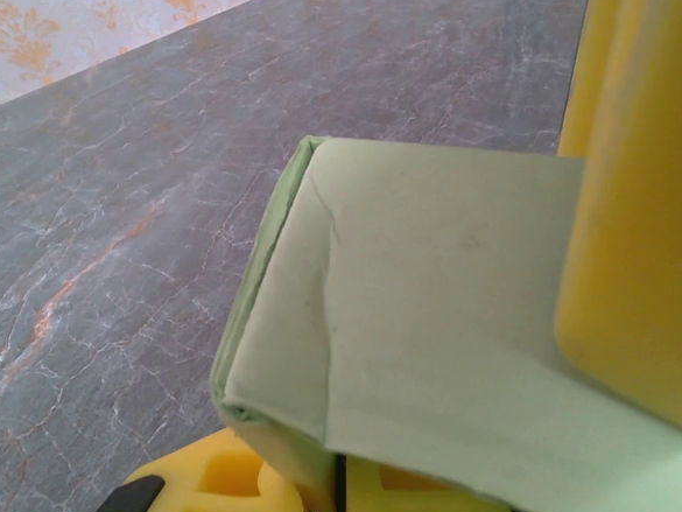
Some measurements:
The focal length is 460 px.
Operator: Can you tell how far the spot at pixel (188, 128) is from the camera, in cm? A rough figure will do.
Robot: 29cm
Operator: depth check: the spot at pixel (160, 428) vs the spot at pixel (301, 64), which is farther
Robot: The spot at pixel (301, 64)
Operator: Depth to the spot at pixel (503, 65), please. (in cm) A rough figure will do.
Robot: 28cm
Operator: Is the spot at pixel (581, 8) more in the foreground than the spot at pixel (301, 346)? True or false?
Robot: False
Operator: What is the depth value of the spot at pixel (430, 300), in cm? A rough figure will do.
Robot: 5cm
